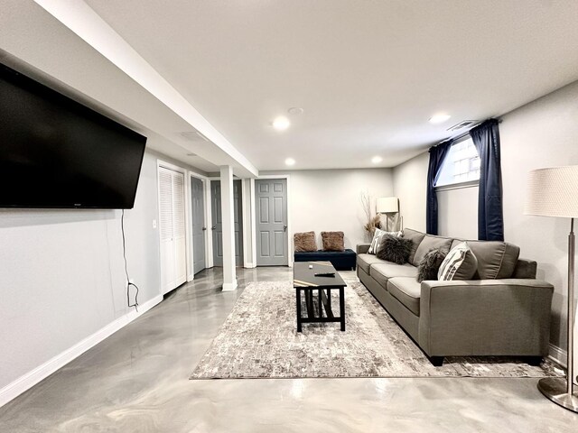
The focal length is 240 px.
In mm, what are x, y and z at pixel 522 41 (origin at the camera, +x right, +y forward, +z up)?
(1341, 1378, 1004)

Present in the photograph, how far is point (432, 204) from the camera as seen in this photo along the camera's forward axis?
12.0 ft

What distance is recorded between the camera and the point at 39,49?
3.76 feet

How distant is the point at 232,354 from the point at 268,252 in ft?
11.6

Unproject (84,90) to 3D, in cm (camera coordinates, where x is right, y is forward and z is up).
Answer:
(-133, 155, 82)

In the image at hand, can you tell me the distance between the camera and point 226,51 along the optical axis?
1412 millimetres

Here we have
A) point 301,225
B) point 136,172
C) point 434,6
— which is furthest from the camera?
point 301,225

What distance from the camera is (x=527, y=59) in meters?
1.55

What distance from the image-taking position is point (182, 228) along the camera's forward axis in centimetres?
435

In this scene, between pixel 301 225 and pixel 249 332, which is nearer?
pixel 249 332

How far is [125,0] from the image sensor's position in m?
1.05

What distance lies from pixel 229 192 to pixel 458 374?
3.55 m

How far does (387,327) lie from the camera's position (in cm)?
254

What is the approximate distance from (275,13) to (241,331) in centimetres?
263

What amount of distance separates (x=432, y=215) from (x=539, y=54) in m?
2.45

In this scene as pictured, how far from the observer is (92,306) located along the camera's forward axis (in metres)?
2.37

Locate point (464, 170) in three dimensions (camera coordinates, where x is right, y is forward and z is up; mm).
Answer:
(2341, 3197, 620)

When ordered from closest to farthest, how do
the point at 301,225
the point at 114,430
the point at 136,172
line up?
the point at 114,430 → the point at 136,172 → the point at 301,225

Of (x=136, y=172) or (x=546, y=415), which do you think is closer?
(x=546, y=415)

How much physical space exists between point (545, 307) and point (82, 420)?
3.30 meters

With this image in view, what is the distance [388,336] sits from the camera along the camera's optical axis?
7.73ft

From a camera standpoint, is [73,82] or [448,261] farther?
[448,261]

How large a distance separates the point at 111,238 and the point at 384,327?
123 inches
